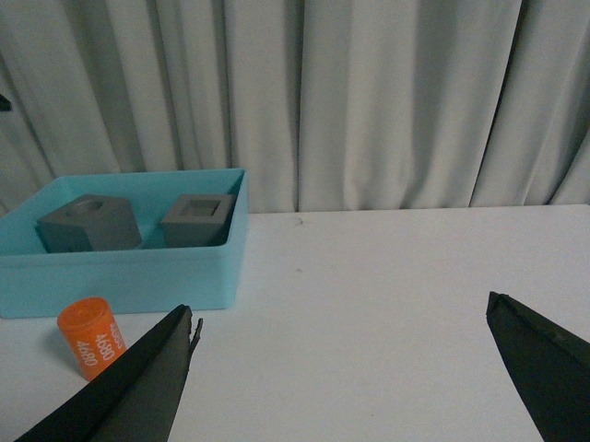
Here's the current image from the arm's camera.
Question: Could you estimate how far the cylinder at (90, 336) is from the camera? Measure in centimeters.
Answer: It's about 35.3 cm away.

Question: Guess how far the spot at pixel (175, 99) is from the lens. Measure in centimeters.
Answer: Roughly 57.4 cm from the viewpoint.

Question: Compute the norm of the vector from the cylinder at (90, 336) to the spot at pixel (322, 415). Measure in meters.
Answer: My estimate is 0.237 m.

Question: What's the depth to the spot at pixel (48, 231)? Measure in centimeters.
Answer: I'd say 52.0 cm.

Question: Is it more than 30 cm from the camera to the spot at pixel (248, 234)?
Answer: Yes

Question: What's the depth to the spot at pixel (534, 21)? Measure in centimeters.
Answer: Close to 50.2 cm.

